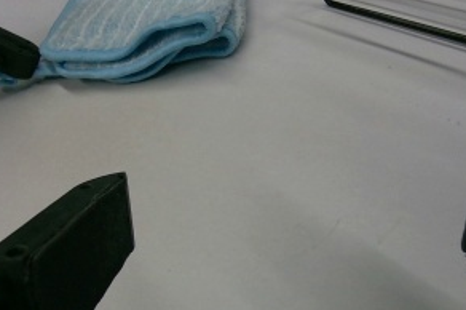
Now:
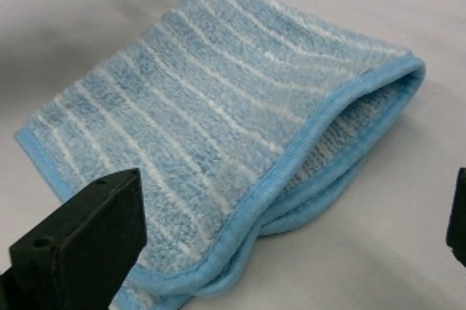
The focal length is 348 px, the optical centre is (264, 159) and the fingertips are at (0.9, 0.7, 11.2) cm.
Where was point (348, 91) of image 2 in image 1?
[153, 25]
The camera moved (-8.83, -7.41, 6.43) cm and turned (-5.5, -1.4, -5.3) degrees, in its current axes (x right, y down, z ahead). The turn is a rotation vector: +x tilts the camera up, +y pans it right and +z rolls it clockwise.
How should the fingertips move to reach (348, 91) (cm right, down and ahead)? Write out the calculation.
In image 1: (153, 25)
Lens distortion: small
Without the rotation = (153, 25) rotated by (5.5, 1.4, 5.3) degrees = (172, -24)
Shift in x = 172 - 348 = -176 px
Pixels from centre = 172 - 264 = -92 px
Depth = (focal length * move right - pixels from centre * move ahead) / shift = (348 * (-8.83) - (-92) * 6.43) / (-176) = (-3072.84 - (-591.56)) / (-176) = -2481.28 / (-176) = 14.1 cm
Right of the camera = (x - centre x) * depth / focal length = (348 - 264) * 14.1 / 348 = 3.4 cm
Down from the camera = (y - centre y) * depth / focal length = (91 - 159) * 14.1 / 348 = -2.8 cm
From the fingertips = (right, down, depth) - fingertips = (3.4, -2.8, 14.1) - (0.9, 0.7, 11.2) = (2.5, -3.5, 2.9) cm
Would the fingertips close on that exact spot? no
